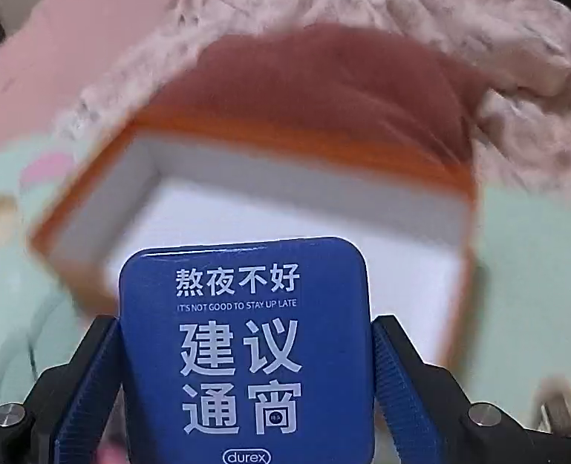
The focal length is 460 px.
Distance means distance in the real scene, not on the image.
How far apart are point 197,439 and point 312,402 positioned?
0.029m

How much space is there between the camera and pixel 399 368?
0.095 meters

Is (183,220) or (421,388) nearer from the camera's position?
(421,388)

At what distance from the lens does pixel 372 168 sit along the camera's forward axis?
26.6 centimetres

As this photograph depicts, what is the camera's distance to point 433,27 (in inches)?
22.38

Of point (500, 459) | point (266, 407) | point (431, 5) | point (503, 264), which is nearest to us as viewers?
point (500, 459)

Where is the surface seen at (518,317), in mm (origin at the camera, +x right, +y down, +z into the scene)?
(145, 53, 253)

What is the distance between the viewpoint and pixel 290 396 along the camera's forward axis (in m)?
0.101

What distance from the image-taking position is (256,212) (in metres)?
0.319

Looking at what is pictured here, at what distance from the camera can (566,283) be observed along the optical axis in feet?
0.855

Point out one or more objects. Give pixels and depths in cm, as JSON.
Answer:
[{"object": "orange box", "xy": [96, 213], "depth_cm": 29.4}]

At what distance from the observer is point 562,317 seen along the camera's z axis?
0.812ft

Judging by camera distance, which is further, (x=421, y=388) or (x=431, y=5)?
(x=431, y=5)

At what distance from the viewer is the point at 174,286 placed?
0.108 m

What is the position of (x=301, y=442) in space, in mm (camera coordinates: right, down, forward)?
(5, 50, 100)

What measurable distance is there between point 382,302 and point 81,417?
21.8cm

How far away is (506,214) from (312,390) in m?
0.255
